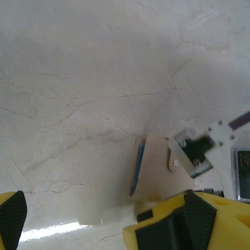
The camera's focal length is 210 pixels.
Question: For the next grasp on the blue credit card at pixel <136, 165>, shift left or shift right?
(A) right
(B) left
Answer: (A)

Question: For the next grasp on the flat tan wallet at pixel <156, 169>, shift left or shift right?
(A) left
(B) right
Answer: (B)

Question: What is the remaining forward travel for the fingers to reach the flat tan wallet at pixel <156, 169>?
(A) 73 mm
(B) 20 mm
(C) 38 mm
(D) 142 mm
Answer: (D)

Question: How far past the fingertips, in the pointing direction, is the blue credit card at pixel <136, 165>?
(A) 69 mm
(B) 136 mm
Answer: (B)

